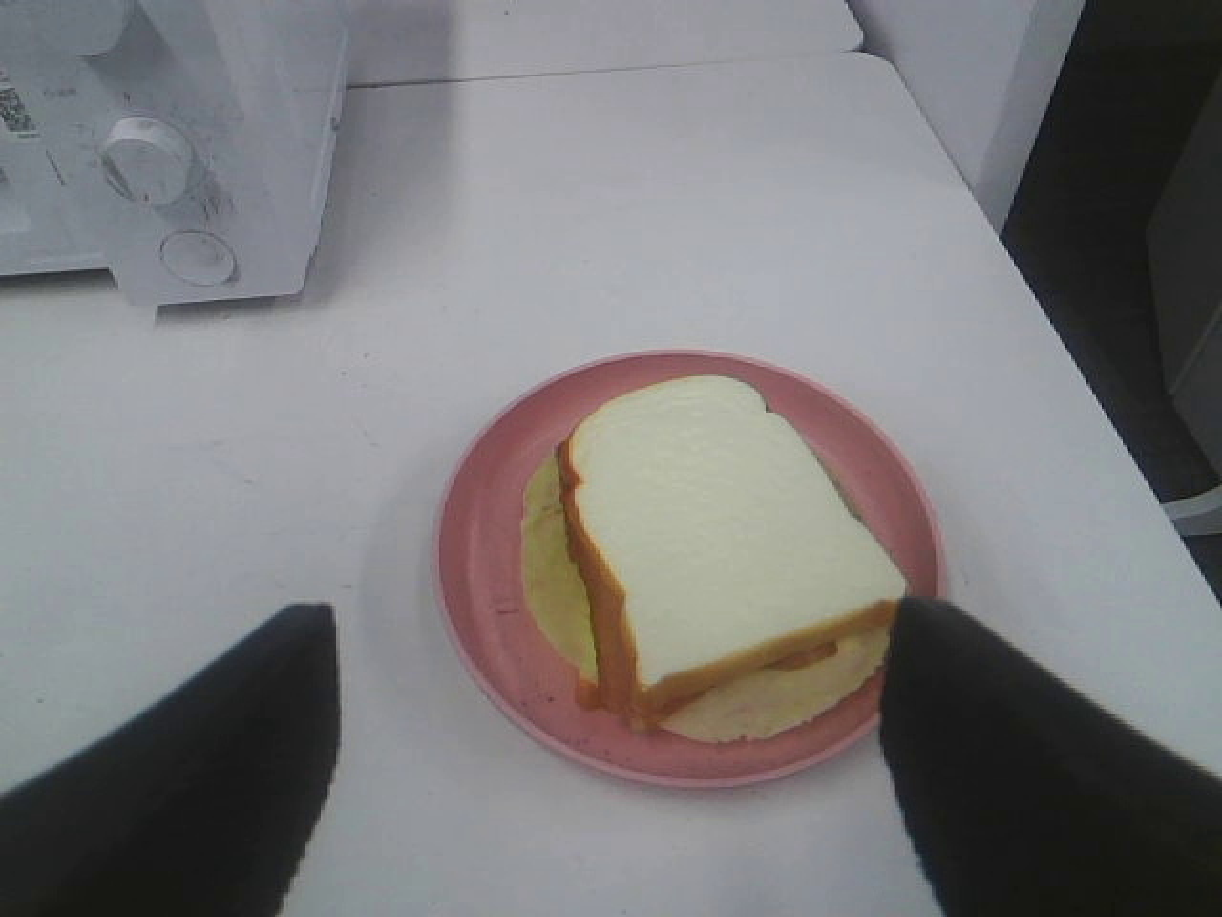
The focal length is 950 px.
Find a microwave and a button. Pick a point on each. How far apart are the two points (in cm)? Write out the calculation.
Microwave: at (167, 125), depth: about 43.7 cm
Button: at (197, 256), depth: about 49.5 cm
Offset across the image: about 5.1 cm
Depth offset = 49.5 - 43.7 = 5.8 cm
Straight-line distance = sqrt(offset across the image^2 + depth offset^2) = sqrt(5.1^2 + 5.8^2) = 7.7 cm
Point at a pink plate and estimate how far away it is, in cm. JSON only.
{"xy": [506, 654], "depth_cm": 38.9}
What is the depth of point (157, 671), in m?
0.39
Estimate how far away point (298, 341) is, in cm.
52.1
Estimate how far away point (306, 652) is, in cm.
10.6
